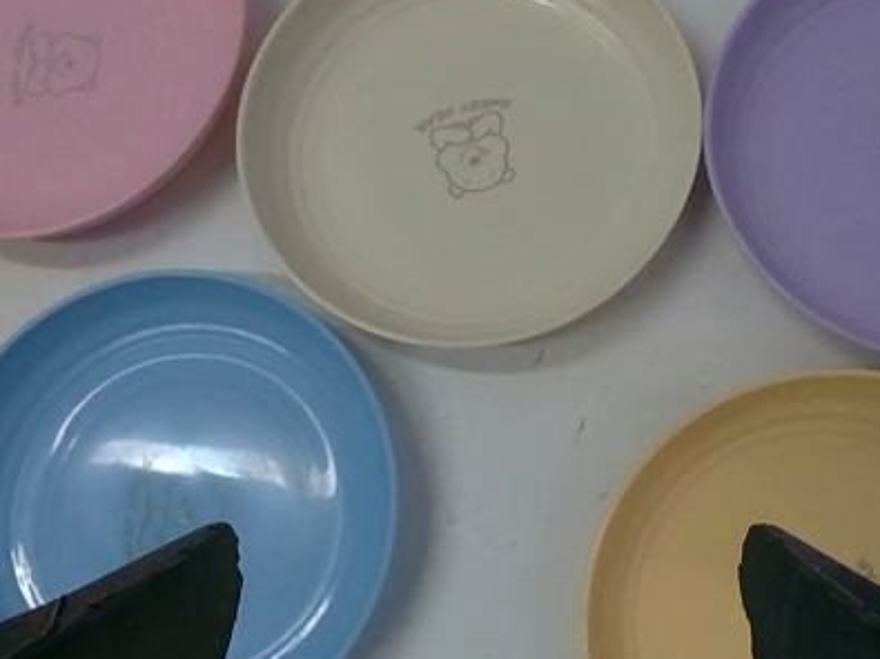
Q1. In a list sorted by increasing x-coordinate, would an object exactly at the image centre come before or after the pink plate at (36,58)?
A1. after

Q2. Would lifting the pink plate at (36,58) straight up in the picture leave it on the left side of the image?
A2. yes

